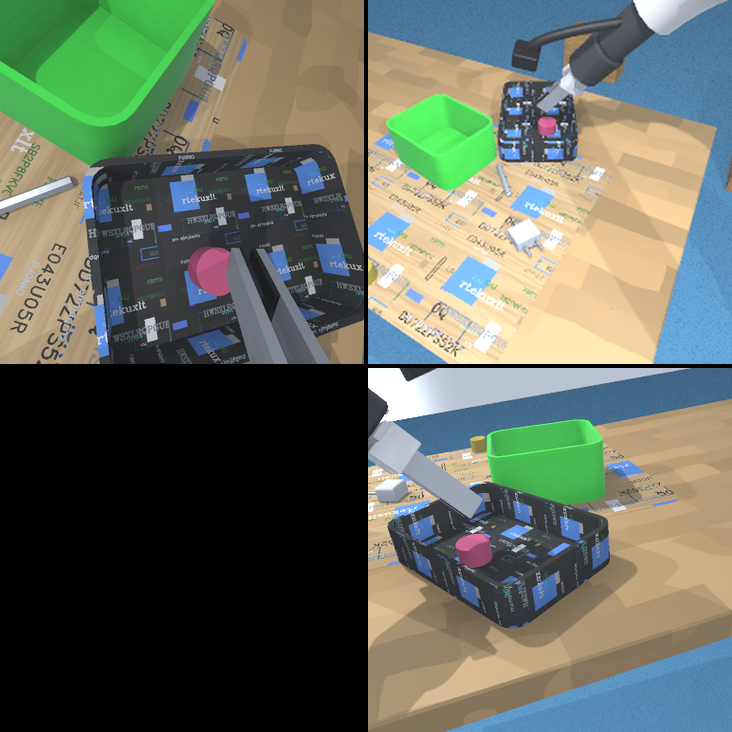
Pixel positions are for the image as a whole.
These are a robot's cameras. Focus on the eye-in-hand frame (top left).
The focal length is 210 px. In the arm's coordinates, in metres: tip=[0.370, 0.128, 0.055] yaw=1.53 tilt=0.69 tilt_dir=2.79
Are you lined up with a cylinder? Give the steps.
Cylinder: pixel (210, 270)
Going straight down, the gripper lands at: (217, 257)
Offset right in the image ~ -0.007 m
Offset up in the image ~ -0.009 m
Image right, in the arm's axes = (cos(yaw), sin(yaw)) = (cos(1.53), sin(1.53)) = (0.041, 0.999)
Image up, in the arm's axes = (-sin(yaw), cos(yaw)) = (-0.999, 0.041)
Move = offset right * image right + offset up * image up = -0.007 * (0.041, 0.999) + (-0.009) * (-0.999, 0.041) = (0.009, -0.007) m
New position = tip + move = (0.370, 0.128) + (0.009, -0.007) = (0.379, 0.121) m
Length of the move = sqrt(0.009**2 + (-0.007)**2) = 0.011 m
Lined up (within 0.02 m)? 0.011 < 0.02, so yes
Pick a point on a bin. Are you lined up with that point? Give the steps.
Bin: pixel (72, 62)
Going straight down, the gripper lands at: (217, 257)
Offset right in the image ~ -0.127 m
Offset up in the image ~ 0.162 m
Image right, in the arm's axes = (cos(yaw), sin(yaw)) = (cos(1.53), sin(1.53)) = (0.041, 0.999)
Image up, in the arm's axes = (-sin(yaw), cos(yaw)) = (-0.999, 0.041)
Move = offset right * image right + offset up * image up = -0.127 * (0.041, 0.999) + 0.162 * (-0.999, 0.041) = (-0.167, -0.120) m
New position = tip + move = (0.370, 0.128) + (-0.167, -0.120) = (0.203, 0.008) m
Length of the move = sqrt((-0.167)**2 + (-0.120)**2) = 0.206 m
Lined up (within 0.02 m)? 0.206 >= 0.02, so no
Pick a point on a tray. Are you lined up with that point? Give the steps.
Tray: pixel (217, 212)
Going straight down, the gripper lands at: (217, 257)
Offset right in the image ~ 0.010 m
Offset up in the image ~ 0.037 m
Image right, in the arm's axes = (cos(yaw), sin(yaw)) = (cos(1.53), sin(1.53)) = (0.041, 0.999)
Image up, in the arm's axes = (-sin(yaw), cos(yaw)) = (-0.999, 0.041)
Move = offset right * image right + offset up * image up = 0.010 * (0.041, 0.999) + 0.037 * (-0.999, 0.041) = (-0.037, 0.012) m
New position = tip + move = (0.370, 0.128) + (-0.037, 0.012) = (0.333, 0.140) m
Length of the move = sqrt((-0.037)**2 + 0.012**2) = 0.039 m
Lined up (within 0.02 m)? 0.039 >= 0.02, so no
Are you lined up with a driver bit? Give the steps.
Driver bit: pixel (14, 202)
Going straight down, the gripper lands at: (217, 257)
Offset right in the image ~ -0.150 m
Offset up in the image ~ 0.035 m
Image right, in the arm's axes = (cos(yaw), sin(yaw)) = (cos(1.53), sin(1.53)) = (0.041, 0.999)
Image up, in the arm's axes = (-sin(yaw), cos(yaw)) = (-0.999, 0.041)
Move = offset right * image right + offset up * image up = -0.150 * (0.041, 0.999) + 0.035 * (-0.999, 0.041) = (-0.041, -0.148) m
New position = tip + move = (0.370, 0.128) + (-0.041, -0.148) = (0.329, -0.020) m
Length of the move = sqrt((-0.041)**2 + (-0.148)**2) = 0.154 m
Lined up (within 0.02 m)? 0.154 >= 0.02, so no
